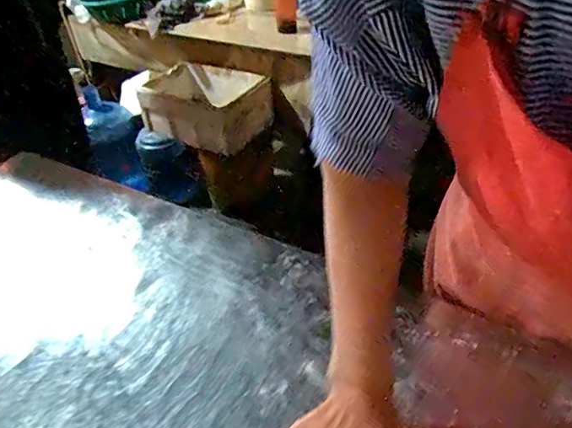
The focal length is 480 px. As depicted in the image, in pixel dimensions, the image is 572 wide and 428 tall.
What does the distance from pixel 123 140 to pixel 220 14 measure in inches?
25.62

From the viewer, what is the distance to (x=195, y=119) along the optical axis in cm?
177.1

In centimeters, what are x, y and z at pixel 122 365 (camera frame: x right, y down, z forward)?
(-17.3, 16.0, 50.7)

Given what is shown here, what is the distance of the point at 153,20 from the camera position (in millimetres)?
1855

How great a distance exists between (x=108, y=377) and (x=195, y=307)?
114 mm

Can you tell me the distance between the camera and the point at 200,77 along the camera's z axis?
1777 mm

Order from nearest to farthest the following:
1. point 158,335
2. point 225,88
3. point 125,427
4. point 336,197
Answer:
point 336,197 < point 125,427 < point 158,335 < point 225,88

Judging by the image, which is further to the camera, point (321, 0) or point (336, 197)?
point (336, 197)

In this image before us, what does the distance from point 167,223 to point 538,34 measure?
1.801ft

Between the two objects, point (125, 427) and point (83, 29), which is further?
point (83, 29)

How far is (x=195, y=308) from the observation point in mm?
549

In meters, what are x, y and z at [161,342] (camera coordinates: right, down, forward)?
(-0.136, 0.140, 0.523)

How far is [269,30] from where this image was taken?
195.1 cm

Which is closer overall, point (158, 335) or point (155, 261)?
point (158, 335)

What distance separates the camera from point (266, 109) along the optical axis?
1.662 metres

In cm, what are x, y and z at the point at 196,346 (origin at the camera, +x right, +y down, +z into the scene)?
(-9.7, 14.2, 51.4)

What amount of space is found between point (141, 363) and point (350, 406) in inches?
9.31

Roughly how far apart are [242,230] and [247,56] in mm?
1129

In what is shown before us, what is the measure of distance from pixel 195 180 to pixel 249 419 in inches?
50.58

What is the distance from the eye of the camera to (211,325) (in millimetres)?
532

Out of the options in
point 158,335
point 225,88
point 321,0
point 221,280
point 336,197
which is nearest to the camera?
point 321,0

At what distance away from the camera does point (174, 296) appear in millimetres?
566

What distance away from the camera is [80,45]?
1885 millimetres
